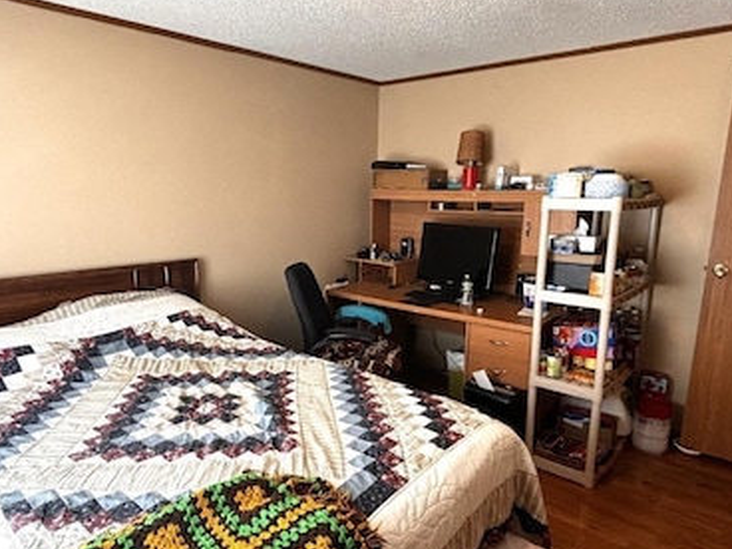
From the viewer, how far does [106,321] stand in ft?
7.29

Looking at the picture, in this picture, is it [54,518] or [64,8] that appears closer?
[54,518]

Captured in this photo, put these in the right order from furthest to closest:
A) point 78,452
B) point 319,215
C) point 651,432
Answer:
point 319,215 → point 651,432 → point 78,452

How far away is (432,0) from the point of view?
7.43 feet

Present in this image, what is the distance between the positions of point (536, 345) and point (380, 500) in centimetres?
152

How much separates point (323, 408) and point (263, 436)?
0.90 ft

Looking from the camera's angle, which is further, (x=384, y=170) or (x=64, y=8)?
(x=384, y=170)

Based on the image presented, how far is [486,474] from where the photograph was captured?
1.53 m

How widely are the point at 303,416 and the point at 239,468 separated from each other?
0.35 m

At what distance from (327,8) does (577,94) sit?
1.60 metres

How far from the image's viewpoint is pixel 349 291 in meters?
3.44

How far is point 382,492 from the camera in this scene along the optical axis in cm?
133

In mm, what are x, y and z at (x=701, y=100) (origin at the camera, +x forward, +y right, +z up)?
(2778, 1672, 870)

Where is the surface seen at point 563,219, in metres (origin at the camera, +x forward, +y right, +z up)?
(2.85, 1.03, 0.28)

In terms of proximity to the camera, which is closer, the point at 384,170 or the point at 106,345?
the point at 106,345

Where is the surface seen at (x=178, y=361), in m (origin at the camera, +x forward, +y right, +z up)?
(2.16, -0.82, -0.38)

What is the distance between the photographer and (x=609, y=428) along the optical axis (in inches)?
110

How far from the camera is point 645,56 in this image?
2897 millimetres

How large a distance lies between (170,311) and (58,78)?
115 centimetres

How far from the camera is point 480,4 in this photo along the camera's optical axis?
232cm

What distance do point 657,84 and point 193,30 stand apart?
2424 mm

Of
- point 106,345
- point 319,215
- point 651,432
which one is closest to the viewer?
point 106,345

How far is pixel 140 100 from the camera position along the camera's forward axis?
254 centimetres
